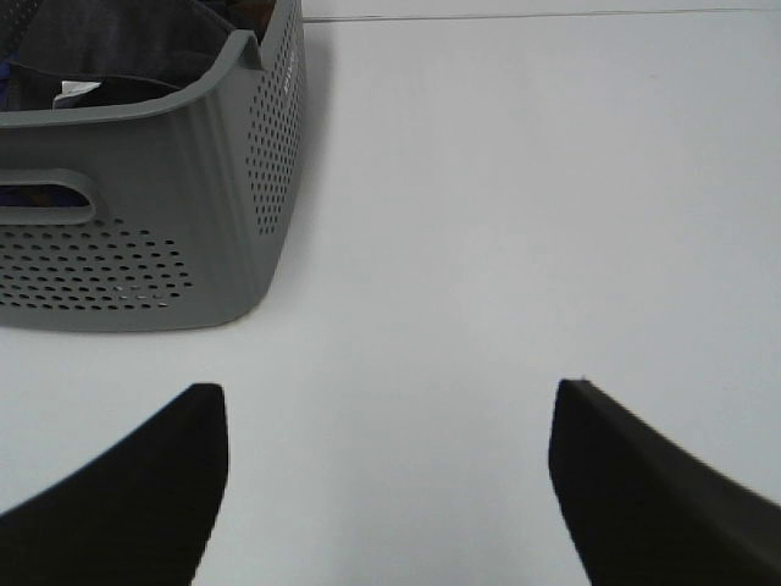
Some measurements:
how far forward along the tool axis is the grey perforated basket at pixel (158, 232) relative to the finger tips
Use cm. 22.6 centimetres.
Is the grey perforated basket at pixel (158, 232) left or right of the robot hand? Left.
